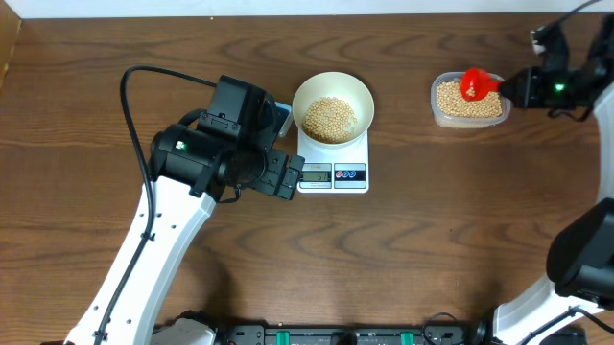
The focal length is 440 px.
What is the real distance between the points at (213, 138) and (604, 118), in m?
0.470
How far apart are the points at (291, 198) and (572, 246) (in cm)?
34.7
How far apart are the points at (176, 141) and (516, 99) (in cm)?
54.8
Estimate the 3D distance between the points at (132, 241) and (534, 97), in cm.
62.6
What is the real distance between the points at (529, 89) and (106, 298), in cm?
65.5
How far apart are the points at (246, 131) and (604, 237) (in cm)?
39.8
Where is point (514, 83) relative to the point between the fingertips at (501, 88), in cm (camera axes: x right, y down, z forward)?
1.1, -0.3, -2.9
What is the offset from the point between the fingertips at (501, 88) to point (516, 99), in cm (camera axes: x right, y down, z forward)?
-1.4, 3.4, -8.7
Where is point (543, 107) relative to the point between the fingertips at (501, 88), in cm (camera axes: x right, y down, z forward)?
3.0, 4.8, -8.7
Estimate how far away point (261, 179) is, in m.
0.612
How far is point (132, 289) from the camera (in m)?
0.400
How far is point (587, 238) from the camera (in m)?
0.453
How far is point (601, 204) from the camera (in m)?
0.446
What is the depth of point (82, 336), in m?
0.389
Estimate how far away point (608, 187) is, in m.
0.479
